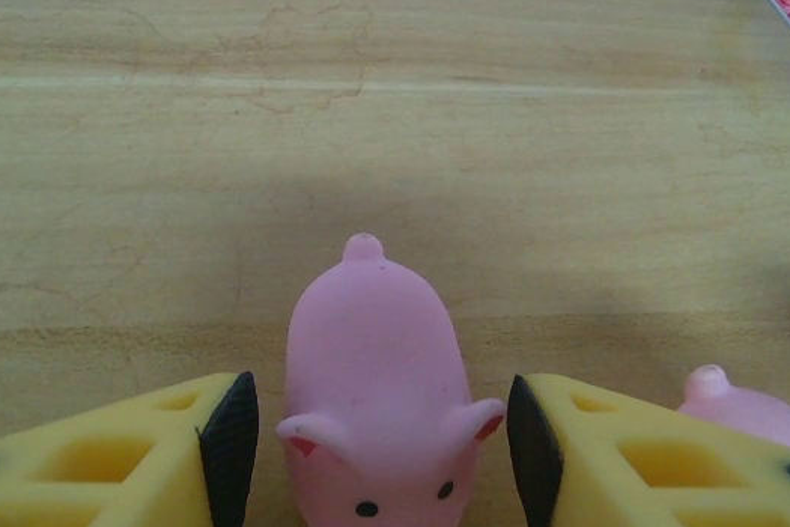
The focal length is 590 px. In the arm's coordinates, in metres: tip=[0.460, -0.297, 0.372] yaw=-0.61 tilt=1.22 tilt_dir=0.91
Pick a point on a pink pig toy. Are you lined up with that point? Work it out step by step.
Pink pig toy: pixel (382, 429)
Spot straight below the gripper: (384, 365)
Error right in the picture ≈ -0.001 m
Error up in the picture ≈ -0.014 m
Picture right, in the arm's axes = (cos(yaw), sin(yaw)) = (cos(-0.61), sin(-0.61)) = (0.820, -0.573)
Picture up, in the arm's axes = (-sin(yaw), cos(yaw)) = (0.573, 0.820)
Move = error right × picture right + error up × picture up = -0.001 × (0.820, -0.573) + (-0.014) × (0.573, 0.820) = (-0.009, -0.011) m
Target = tip + move = (0.460, -0.297) + (-0.009, -0.011) = (0.451, -0.308) m
Length of the move = √((-0.009)² + (-0.011)²) = 0.014 m
Lined up (within 0.02 m)? 0.014 < 0.02, so yes
